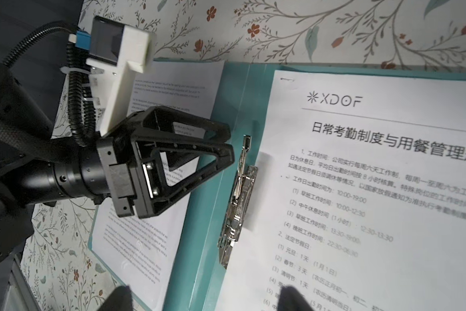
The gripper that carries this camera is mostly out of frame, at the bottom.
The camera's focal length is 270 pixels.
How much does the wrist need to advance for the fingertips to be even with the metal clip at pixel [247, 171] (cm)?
Close to 17.7 cm.
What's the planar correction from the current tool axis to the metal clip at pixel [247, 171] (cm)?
To line the gripper up with the metal clip at pixel [247, 171] in its own frame, it should move 4.6 cm right and 5.8 cm down.
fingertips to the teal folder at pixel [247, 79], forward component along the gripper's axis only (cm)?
23.2 cm more.
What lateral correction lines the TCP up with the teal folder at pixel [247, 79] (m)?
Around 0.049 m right.
